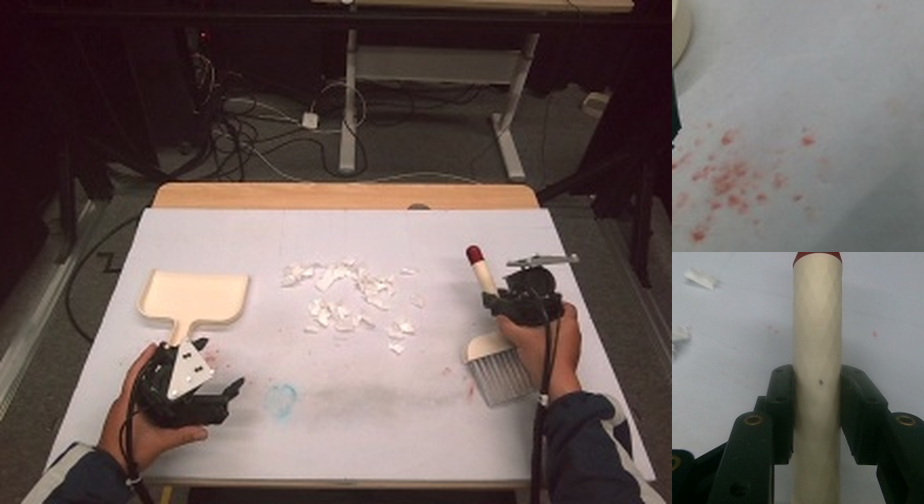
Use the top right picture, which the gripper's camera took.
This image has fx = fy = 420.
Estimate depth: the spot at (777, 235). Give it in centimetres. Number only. 14.3
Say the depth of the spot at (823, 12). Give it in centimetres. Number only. 17.8
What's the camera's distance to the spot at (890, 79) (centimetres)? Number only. 15.6
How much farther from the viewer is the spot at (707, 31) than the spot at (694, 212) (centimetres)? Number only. 3.7
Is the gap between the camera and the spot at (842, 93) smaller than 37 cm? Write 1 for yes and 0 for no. 1
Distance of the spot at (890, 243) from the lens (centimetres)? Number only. 13.3
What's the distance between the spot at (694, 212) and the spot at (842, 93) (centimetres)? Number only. 7.0
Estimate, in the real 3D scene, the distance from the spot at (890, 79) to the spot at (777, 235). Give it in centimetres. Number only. 6.9
